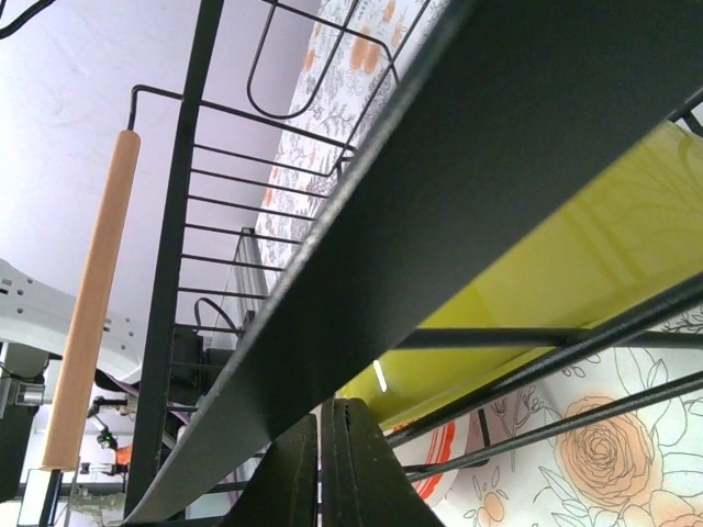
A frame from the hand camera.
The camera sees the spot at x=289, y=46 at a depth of 66.2cm.
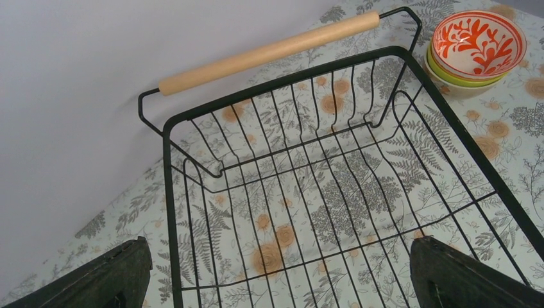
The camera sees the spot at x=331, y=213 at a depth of 40.9cm.
